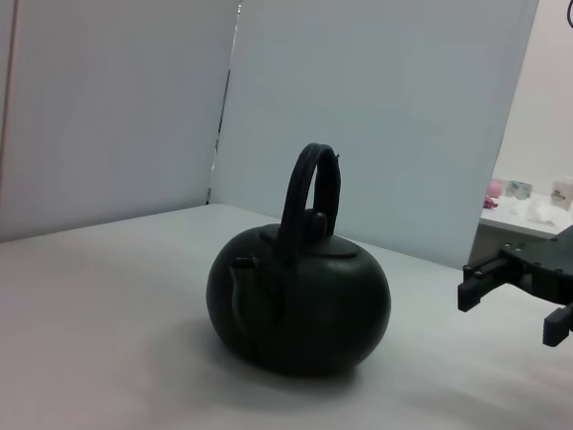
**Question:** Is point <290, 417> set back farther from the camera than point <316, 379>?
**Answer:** no

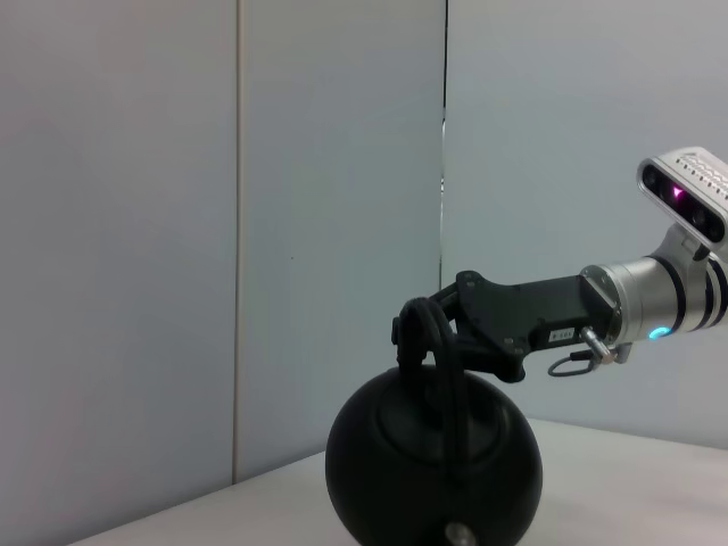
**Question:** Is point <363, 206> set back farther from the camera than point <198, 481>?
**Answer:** yes

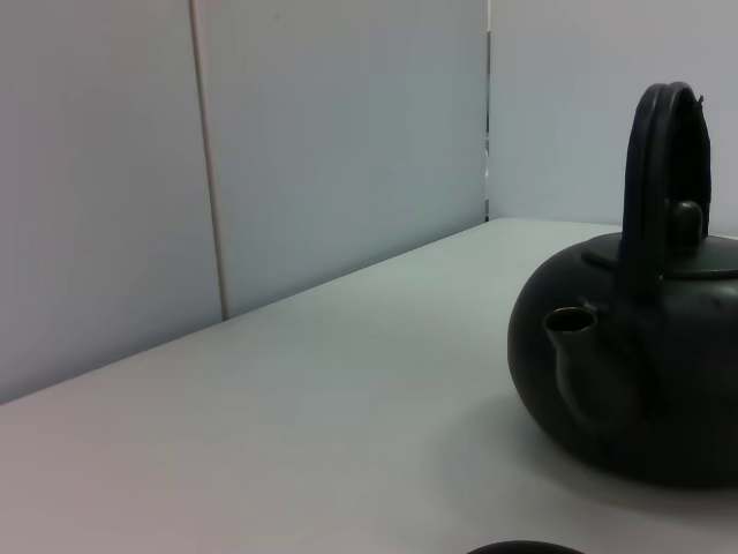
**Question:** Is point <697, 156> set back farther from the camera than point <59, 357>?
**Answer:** no

